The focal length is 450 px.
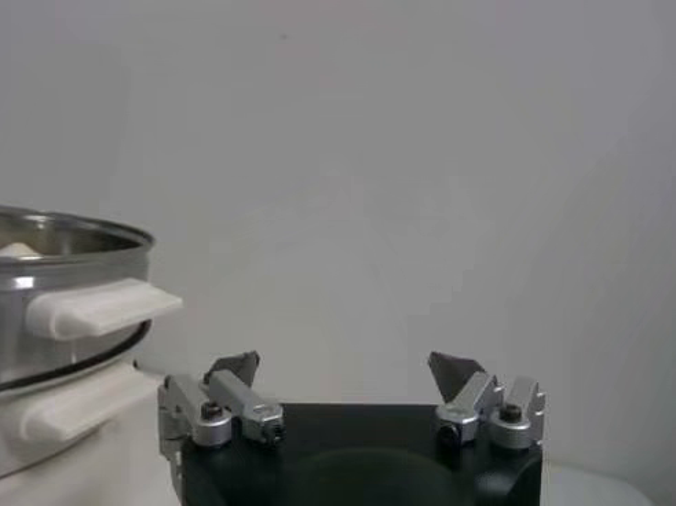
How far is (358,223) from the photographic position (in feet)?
1.815

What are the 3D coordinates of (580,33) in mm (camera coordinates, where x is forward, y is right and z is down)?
(490, 261, -236)

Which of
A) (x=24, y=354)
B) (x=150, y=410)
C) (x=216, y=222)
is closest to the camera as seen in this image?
(x=24, y=354)

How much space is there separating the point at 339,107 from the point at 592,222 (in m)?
0.317

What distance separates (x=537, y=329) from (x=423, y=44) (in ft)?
1.160

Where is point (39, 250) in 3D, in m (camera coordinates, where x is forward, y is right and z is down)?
(0.435, -0.296, -0.002)

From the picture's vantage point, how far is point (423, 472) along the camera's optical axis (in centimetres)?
13.1

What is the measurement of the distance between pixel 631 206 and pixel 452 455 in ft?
1.525

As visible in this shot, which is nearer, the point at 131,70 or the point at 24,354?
the point at 24,354

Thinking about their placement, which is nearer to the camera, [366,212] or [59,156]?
[366,212]

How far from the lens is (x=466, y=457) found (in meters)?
0.141

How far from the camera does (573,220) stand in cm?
50.6

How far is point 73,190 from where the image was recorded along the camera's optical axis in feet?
2.055

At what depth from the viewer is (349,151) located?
549 millimetres

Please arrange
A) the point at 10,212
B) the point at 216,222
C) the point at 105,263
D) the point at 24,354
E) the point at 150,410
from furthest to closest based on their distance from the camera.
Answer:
the point at 216,222 → the point at 150,410 → the point at 10,212 → the point at 105,263 → the point at 24,354

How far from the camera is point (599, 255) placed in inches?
19.84

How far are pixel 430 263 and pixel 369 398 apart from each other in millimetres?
188

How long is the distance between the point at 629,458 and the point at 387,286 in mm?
336

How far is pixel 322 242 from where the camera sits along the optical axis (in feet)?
1.852

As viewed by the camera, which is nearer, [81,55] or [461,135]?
[461,135]

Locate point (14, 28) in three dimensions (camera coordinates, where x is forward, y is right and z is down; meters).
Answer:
(0.626, -0.462, -0.321)

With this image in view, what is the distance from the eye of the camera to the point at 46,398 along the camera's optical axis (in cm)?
24.7

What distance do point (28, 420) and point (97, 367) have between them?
0.161ft
